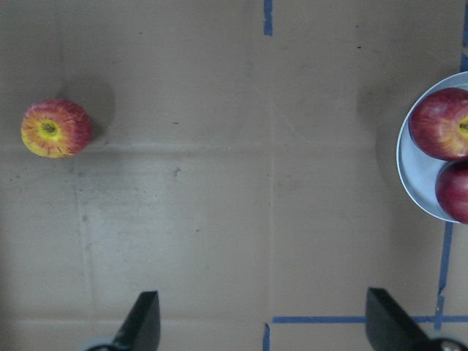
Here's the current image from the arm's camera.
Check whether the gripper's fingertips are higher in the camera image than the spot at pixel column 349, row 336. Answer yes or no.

Yes

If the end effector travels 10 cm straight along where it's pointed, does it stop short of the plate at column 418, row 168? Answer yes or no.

Yes

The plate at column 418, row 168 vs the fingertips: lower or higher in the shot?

Higher

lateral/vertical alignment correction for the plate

21.3 cm right, then 4.0 cm up

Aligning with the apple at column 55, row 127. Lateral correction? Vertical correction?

21.0 cm left, then 8.9 cm up

